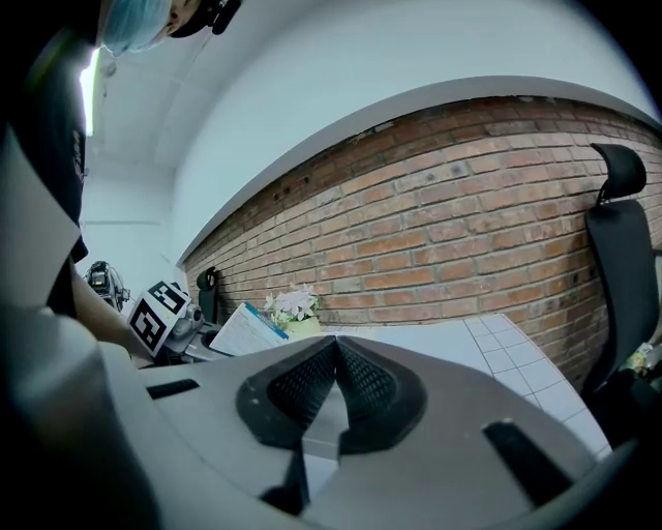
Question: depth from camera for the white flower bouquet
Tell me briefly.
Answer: The white flower bouquet sits about 491 millimeters away.

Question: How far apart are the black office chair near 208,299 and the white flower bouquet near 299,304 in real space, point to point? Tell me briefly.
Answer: 1012 millimeters or so.

